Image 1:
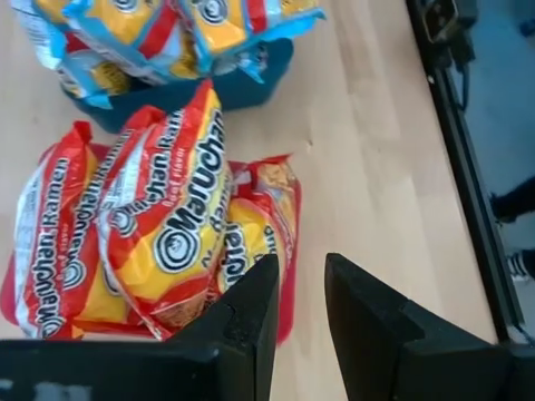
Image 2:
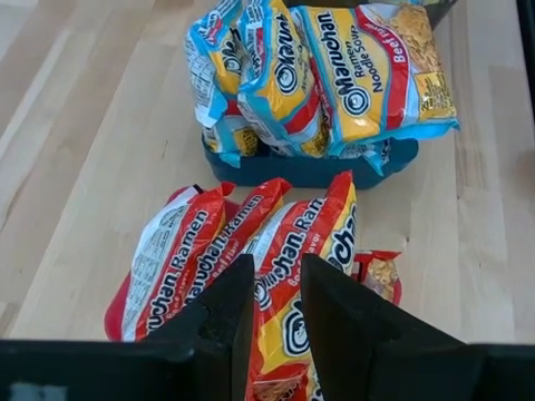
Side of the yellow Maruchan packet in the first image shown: left.
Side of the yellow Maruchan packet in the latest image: right.
